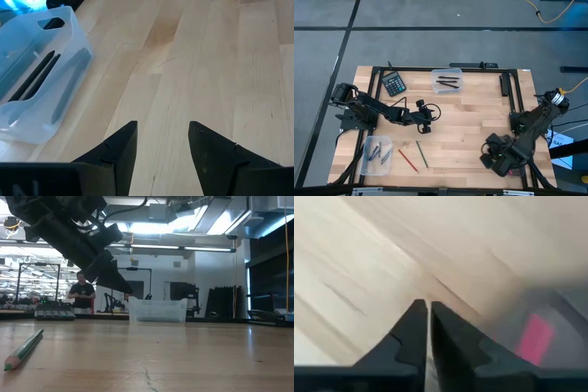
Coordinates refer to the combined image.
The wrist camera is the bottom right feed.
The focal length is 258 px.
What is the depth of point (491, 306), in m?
0.220
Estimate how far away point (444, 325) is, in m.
0.076
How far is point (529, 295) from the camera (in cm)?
21.6
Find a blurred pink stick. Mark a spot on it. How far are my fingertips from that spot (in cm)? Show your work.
Where the fingertips would meet: pixel (430, 309), depth ≈ 10.9 cm
Blurred pink stick: pixel (535, 338), depth ≈ 21.7 cm
Forward = object depth − fingertip depth = 21.7 − 10.9 = 10.8 cm
Right of the fingertips ≈ 10.1 cm
Down from the fingertips ≈ 4.3 cm
Distance = √(forward² + right² + down²) = √(10.8² + 10.1² + 4.3²) = 15.4 cm
